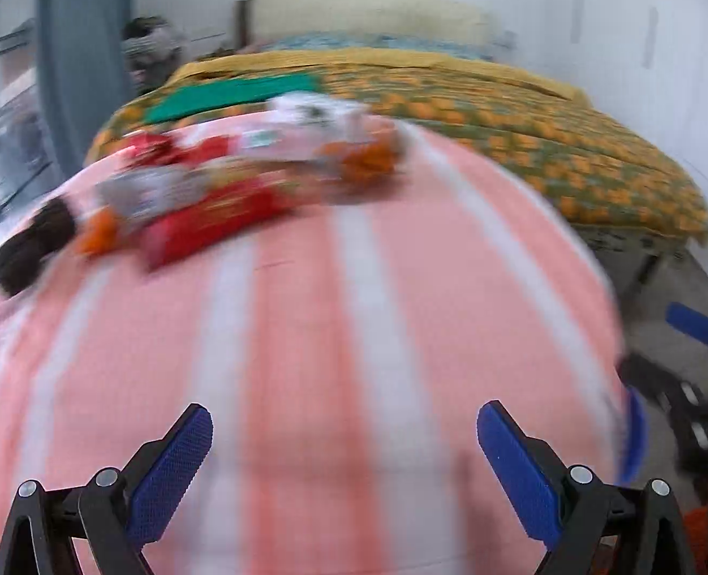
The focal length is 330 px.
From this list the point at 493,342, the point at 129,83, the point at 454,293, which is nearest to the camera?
the point at 493,342

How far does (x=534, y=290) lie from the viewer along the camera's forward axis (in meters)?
0.18

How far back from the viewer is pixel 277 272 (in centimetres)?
18.7

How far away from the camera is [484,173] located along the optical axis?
1.033 feet

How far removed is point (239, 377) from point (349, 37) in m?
2.27

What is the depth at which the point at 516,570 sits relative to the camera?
0.250ft

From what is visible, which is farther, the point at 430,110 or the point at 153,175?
the point at 430,110

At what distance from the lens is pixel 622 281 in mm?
942

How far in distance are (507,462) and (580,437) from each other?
0.232 feet

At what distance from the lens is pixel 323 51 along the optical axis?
3.336 feet

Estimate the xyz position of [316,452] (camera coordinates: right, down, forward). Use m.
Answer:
(-0.014, 0.062, 0.113)

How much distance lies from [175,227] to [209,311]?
0.07 metres

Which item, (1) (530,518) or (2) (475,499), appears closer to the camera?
(1) (530,518)

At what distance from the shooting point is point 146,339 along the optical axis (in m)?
0.15

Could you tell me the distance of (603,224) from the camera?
564 millimetres

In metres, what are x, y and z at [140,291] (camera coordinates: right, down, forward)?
(-0.132, 0.000, 0.174)

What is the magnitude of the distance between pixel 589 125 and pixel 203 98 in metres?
1.02

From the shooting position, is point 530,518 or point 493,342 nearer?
point 530,518

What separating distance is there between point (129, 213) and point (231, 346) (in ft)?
0.44

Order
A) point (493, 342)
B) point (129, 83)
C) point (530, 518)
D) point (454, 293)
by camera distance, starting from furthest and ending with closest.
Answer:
point (129, 83)
point (454, 293)
point (493, 342)
point (530, 518)

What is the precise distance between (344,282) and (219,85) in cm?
75.1

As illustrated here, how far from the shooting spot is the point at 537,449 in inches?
2.87

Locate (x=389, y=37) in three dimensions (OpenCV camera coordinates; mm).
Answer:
(247, -1676, 1727)
